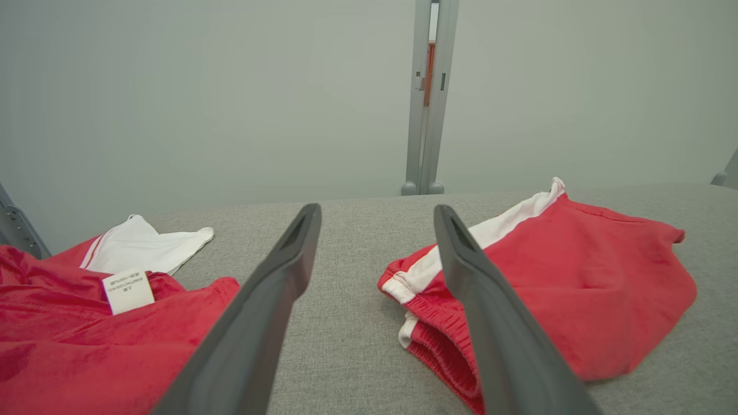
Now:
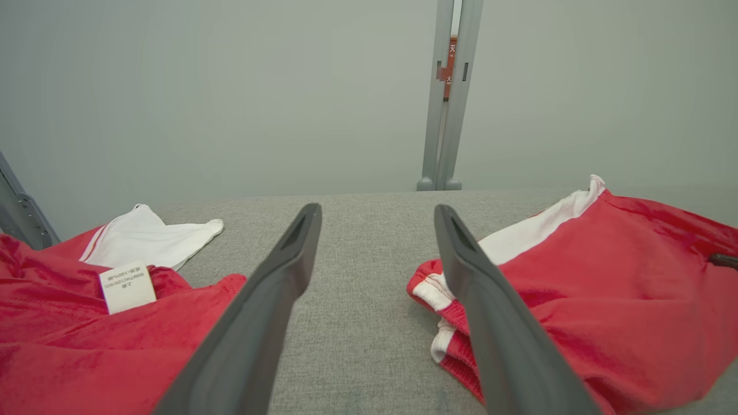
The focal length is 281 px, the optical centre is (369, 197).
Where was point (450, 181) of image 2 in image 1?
[432, 185]
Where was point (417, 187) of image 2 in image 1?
[401, 191]
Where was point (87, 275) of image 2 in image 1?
[91, 281]
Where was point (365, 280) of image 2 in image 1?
[345, 279]
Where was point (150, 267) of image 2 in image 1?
[147, 273]
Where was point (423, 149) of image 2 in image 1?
[406, 155]
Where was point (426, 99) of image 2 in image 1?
[407, 108]
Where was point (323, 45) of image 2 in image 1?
[307, 58]
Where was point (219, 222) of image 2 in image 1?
[209, 230]
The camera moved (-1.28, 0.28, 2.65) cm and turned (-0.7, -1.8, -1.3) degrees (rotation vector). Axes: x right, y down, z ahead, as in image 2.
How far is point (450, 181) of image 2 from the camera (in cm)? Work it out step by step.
In image 1: (432, 185)
Lens distortion: small
With the camera's turn undone = (432, 185) rotated by (0.7, 1.8, 1.3) degrees = (442, 183)
Parallax in x = 442 − 450 = -8 px, too small to triangulate
Estimated depth ≈ 68.3 cm
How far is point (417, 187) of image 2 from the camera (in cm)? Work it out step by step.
In image 1: (401, 191)
Lens distortion: small
With the camera's turn undone = (401, 191) rotated by (0.7, 1.8, 1.3) degrees = (410, 188)
Parallax in x = 410 − 417 = -7 px, too small to triangulate
Estimated depth ≈ 69.4 cm
